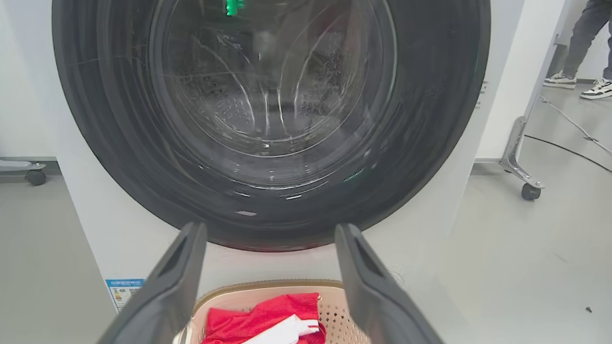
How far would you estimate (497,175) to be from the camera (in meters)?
1.198

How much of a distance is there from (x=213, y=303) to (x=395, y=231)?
294mm

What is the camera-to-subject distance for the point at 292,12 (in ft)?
1.252

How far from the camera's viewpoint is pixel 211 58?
40.0 centimetres

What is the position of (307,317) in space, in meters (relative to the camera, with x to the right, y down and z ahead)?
(0.002, 0.209, 0.468)

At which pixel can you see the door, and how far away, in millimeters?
(102, 111), 342 millimeters

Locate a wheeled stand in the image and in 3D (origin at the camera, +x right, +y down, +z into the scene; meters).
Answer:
(530, 185), at (0.679, 0.042, 1.046)

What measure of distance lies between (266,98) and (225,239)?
0.647 feet

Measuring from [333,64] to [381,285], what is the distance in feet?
1.214

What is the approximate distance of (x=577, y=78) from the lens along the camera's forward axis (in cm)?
272.2

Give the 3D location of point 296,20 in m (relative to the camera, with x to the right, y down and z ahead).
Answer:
(-0.011, -0.176, 0.389)

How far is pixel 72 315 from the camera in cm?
57.9

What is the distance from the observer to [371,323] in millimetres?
77

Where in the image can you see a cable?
(600, 164)

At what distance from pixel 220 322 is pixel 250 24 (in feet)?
1.329

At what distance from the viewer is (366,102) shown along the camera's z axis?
0.429m

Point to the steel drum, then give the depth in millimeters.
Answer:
(277,98), 437 millimeters

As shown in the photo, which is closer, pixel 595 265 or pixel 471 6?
pixel 471 6

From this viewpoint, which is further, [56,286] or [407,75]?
[56,286]

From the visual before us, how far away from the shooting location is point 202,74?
0.406 meters
